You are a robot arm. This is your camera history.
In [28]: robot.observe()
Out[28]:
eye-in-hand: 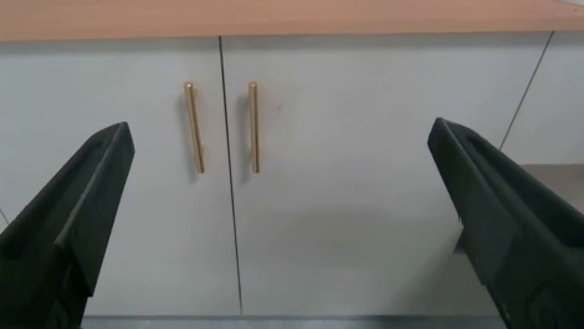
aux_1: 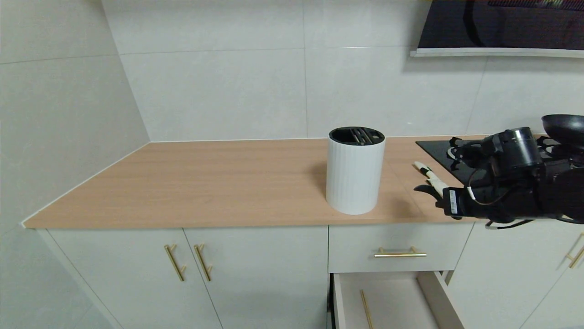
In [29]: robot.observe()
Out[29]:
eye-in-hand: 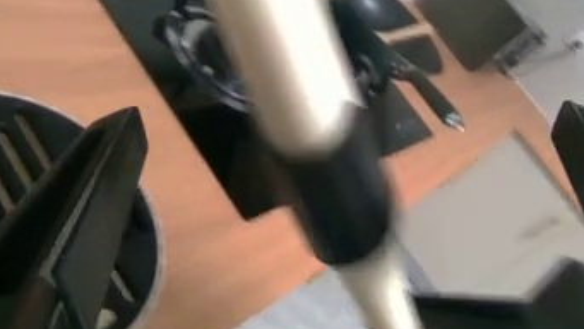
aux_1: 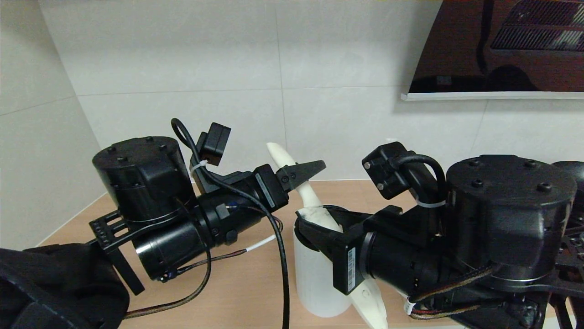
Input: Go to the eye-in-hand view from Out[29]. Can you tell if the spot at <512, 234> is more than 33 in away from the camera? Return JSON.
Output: {"estimate": true}
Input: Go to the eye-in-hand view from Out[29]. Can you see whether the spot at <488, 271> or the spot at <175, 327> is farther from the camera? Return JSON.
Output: {"estimate": "spot at <488, 271>"}
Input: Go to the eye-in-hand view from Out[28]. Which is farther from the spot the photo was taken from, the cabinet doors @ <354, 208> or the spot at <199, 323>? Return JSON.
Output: {"estimate": "spot at <199, 323>"}
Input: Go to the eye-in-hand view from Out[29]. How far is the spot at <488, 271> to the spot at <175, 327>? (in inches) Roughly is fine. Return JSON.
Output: {"estimate_in": 59}
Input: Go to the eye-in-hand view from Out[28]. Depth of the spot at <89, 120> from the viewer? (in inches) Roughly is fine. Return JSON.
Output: {"estimate_in": 20}
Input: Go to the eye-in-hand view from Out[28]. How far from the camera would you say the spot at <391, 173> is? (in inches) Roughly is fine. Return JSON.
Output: {"estimate_in": 25}
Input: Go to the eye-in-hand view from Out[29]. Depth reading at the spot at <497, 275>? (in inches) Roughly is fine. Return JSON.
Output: {"estimate_in": 70}
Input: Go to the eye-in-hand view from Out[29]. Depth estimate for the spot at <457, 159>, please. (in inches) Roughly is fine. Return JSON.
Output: {"estimate_in": 46}
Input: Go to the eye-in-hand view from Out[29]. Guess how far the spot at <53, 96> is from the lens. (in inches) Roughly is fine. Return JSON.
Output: {"estimate_in": 22}
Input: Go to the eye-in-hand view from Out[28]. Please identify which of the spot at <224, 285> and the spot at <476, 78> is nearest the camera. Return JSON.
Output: {"estimate": "spot at <476, 78>"}
